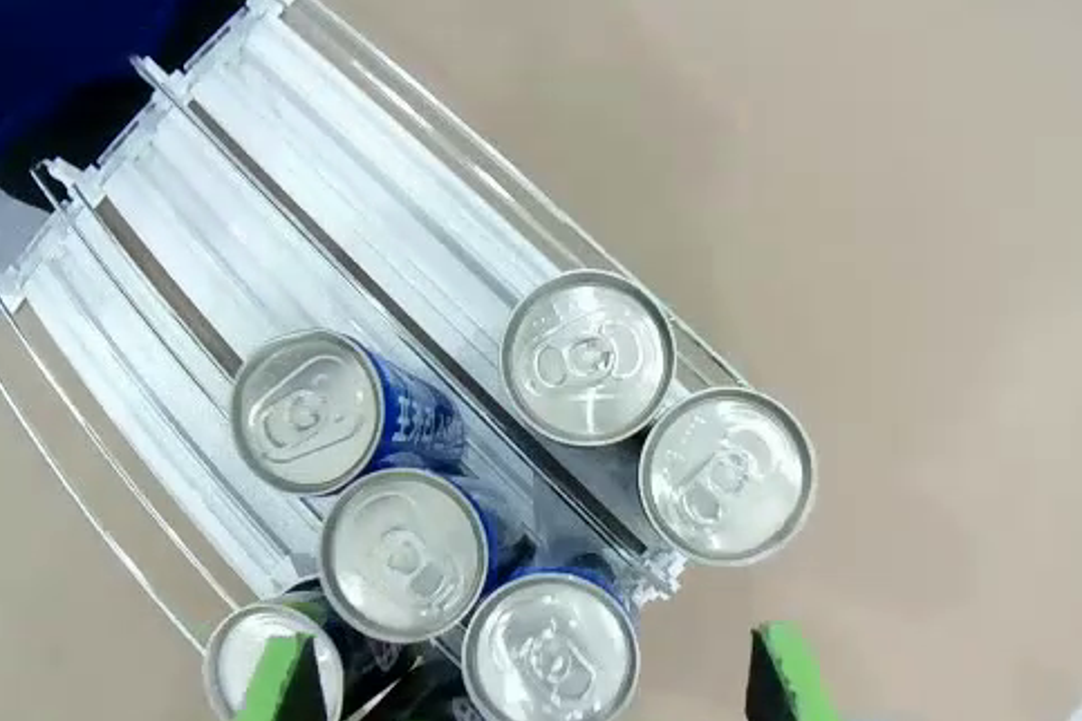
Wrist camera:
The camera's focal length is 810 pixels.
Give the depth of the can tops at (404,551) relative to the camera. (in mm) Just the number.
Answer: 233
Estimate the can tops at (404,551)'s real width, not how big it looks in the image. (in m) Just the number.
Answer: 0.052
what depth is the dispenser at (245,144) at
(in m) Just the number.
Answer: 0.396
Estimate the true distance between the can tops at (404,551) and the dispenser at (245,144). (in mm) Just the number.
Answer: 268
